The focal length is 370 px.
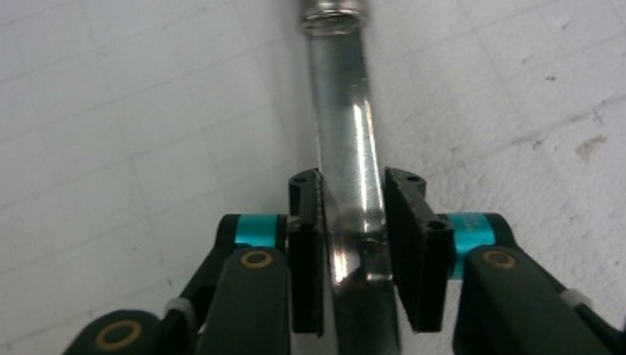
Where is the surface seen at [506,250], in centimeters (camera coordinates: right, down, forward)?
(3.6, 1.3, 6.7)

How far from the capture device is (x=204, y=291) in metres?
0.07

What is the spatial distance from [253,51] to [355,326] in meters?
0.09

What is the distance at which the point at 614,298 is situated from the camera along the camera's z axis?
105mm

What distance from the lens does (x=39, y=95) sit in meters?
0.12

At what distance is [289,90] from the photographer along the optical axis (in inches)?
4.66

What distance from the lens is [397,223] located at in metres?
0.08

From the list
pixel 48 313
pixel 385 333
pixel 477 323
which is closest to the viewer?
pixel 477 323

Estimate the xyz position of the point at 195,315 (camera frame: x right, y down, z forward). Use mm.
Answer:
(-21, 24, 65)

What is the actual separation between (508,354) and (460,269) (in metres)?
0.02

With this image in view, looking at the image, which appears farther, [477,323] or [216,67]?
[216,67]

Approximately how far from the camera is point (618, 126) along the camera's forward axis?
0.12 metres

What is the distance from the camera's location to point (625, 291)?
106 mm

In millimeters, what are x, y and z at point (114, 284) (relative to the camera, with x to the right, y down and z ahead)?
(-58, 31, 107)

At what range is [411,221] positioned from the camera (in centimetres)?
7.6

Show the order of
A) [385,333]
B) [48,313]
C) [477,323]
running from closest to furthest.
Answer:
[477,323] → [385,333] → [48,313]

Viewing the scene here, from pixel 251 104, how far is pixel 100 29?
57mm

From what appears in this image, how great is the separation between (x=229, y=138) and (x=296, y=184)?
0.04 metres

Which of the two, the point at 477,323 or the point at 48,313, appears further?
the point at 48,313

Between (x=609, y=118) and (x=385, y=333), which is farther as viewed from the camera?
(x=609, y=118)

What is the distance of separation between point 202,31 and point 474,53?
8.9 cm

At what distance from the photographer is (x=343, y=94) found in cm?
10.0
